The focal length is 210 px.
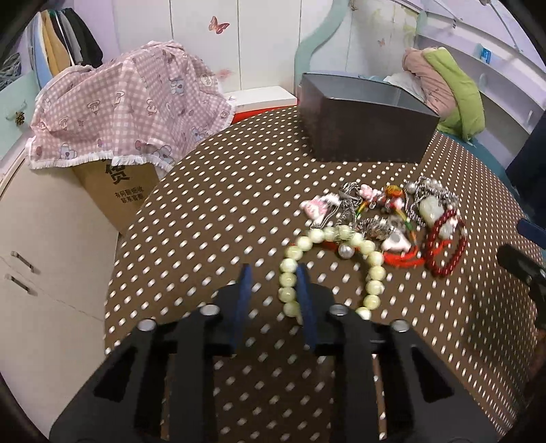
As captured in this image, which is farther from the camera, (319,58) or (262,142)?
(319,58)

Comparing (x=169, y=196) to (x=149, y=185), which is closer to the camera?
(x=169, y=196)

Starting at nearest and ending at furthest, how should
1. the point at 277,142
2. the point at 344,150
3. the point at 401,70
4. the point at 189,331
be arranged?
the point at 189,331 → the point at 344,150 → the point at 277,142 → the point at 401,70

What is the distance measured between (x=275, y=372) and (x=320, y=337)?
2.08 inches

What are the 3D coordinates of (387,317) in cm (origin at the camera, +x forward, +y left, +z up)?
(10.8, -7.2, -6.2)

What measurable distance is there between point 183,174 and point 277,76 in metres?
1.37

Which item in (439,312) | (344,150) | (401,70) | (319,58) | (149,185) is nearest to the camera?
(439,312)

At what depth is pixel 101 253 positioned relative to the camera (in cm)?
72.1

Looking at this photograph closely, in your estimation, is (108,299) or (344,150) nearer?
(108,299)

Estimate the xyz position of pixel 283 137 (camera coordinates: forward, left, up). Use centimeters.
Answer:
(22.6, -1.1, 9.4)

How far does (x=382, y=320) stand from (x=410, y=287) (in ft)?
0.11

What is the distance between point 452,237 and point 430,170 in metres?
0.10

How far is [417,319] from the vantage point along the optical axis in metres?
0.10

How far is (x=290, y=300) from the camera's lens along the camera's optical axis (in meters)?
0.12

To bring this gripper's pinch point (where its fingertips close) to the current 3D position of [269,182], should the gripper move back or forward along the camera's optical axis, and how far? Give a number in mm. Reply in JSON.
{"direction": "forward", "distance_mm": 50}

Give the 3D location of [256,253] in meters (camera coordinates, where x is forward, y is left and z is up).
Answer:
(0.139, 0.011, -0.023)

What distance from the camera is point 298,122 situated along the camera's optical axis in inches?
9.87

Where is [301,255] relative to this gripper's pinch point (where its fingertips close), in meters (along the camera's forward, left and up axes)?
(0.005, -0.019, 0.011)

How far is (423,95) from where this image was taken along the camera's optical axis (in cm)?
86.3

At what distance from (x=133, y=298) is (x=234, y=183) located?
12.6 centimetres

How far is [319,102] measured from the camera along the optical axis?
158 millimetres

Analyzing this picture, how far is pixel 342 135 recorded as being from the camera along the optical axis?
0.17 m

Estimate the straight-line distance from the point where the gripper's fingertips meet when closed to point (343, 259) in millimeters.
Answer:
49

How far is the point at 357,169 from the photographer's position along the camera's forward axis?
0.19 metres

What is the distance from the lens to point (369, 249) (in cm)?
12.6

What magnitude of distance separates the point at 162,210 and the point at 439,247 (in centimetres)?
23.7

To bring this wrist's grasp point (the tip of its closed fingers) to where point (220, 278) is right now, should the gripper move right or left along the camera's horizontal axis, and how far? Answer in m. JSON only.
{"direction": "left", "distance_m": 0.033}
